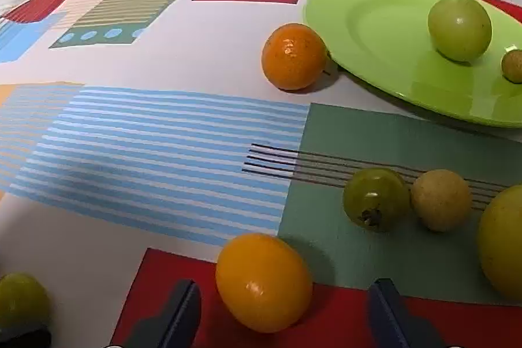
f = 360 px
Check whether the width of the orange at x=261, y=275 is under 7 cm. -> Yes
At what distance from the camera does the round lime-green plate appear? Tell me briefly. -> The round lime-green plate sits 26.4 cm from the camera.
In this picture, how far from the camera is the orange at x=261, y=275? Tell me briefly. -> The z-distance from the camera to the orange at x=261, y=275 is 11.4 cm.
